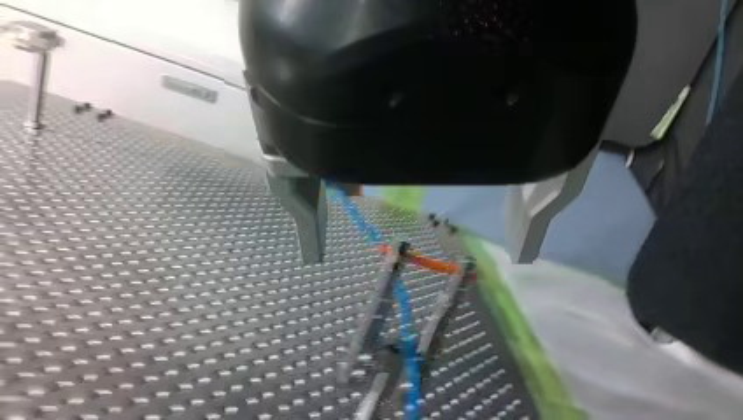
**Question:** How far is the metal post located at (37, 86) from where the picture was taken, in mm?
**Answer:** About 582 mm.

